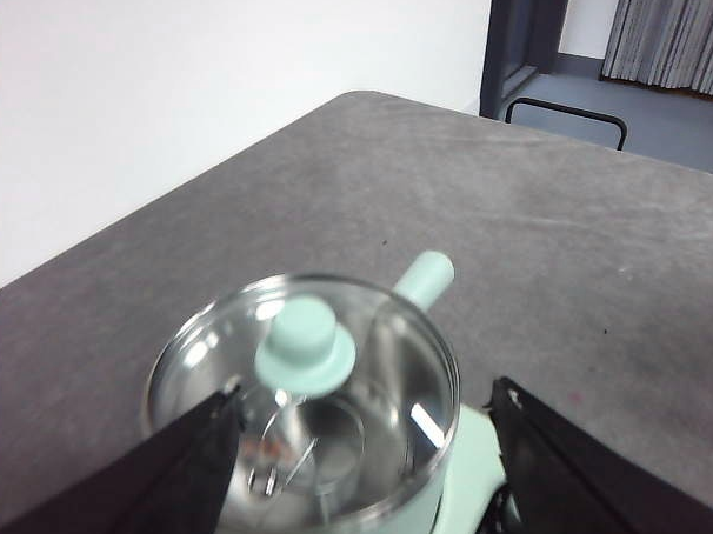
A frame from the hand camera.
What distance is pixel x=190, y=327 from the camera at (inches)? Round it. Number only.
12
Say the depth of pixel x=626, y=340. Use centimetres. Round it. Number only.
49
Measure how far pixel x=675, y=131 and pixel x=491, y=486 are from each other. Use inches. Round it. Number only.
115
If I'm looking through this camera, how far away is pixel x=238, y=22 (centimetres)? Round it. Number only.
70
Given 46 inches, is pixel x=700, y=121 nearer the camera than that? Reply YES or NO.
NO
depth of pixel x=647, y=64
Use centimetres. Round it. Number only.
300
